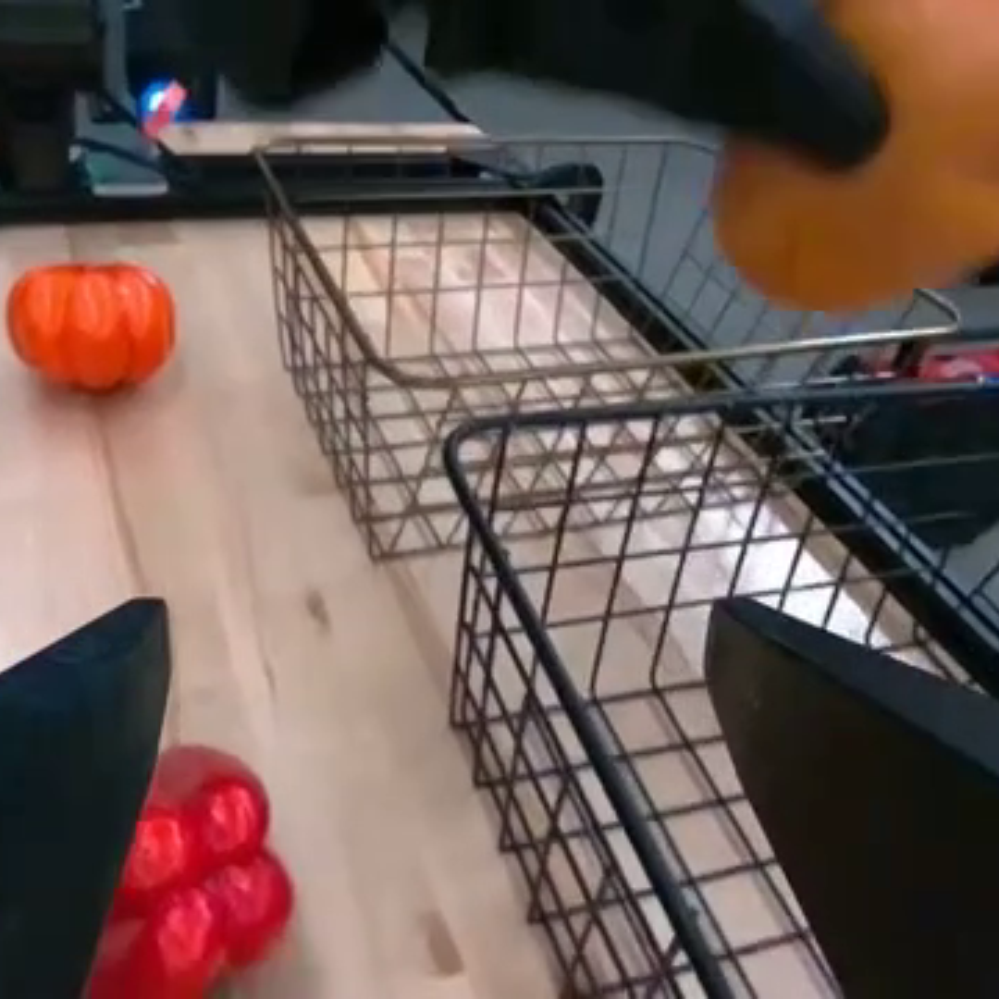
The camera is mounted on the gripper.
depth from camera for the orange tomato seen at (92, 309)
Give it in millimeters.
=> 436
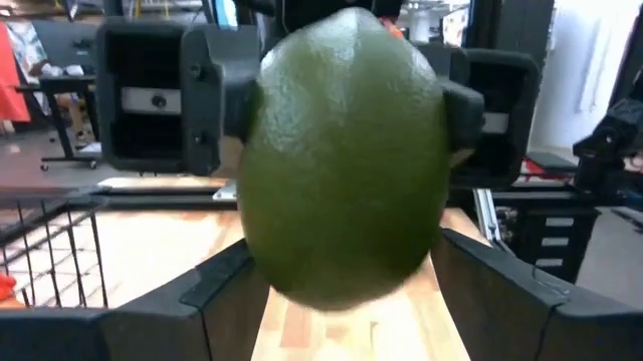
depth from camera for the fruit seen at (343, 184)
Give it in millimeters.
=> 69
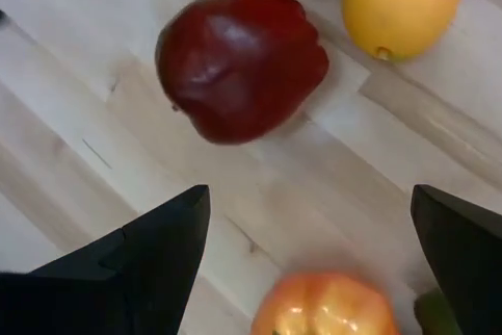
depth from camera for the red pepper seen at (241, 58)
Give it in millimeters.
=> 156
